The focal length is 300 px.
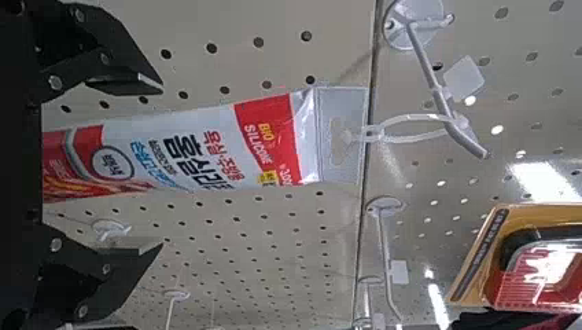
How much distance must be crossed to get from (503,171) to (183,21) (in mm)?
277

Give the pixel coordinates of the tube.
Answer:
(234,138)

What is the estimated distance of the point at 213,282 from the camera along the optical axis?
1.352 feet

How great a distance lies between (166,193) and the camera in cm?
27.4

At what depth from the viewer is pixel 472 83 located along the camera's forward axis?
11.9 centimetres

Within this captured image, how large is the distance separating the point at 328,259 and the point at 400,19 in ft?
0.92

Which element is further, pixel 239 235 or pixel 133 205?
pixel 239 235

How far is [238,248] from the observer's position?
0.35m

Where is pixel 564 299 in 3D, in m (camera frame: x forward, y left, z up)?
(0.236, -0.216, -0.104)

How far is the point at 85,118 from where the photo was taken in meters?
0.21

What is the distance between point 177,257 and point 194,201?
118 millimetres

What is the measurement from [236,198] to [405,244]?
205 millimetres

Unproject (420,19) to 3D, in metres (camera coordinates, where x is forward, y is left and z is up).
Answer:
(0.168, -0.073, 0.085)

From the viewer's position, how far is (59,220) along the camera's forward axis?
0.30 metres

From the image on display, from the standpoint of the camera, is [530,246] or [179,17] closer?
[179,17]

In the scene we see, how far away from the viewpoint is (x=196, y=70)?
0.623 feet

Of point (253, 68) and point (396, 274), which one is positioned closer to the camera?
point (253, 68)

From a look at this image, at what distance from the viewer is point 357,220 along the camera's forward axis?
0.31 metres
